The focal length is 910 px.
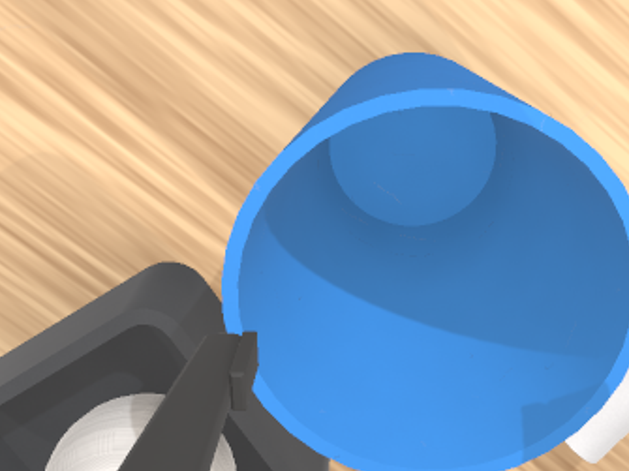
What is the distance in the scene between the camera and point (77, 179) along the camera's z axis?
0.281 m

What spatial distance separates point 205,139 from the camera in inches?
10.78

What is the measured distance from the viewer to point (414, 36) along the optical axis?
0.849 ft

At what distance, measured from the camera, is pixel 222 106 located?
0.270 metres

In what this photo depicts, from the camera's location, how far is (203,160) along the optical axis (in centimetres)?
27.6

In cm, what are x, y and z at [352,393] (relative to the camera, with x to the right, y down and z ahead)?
(0.8, 3.4, 19.6)

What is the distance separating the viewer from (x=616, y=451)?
303 mm

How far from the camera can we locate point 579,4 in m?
0.252

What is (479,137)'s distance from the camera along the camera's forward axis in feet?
0.866

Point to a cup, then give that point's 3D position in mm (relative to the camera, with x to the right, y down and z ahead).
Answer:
(436, 276), at (33, 11, 246)

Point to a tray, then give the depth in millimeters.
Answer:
(136,361), 298 millimeters
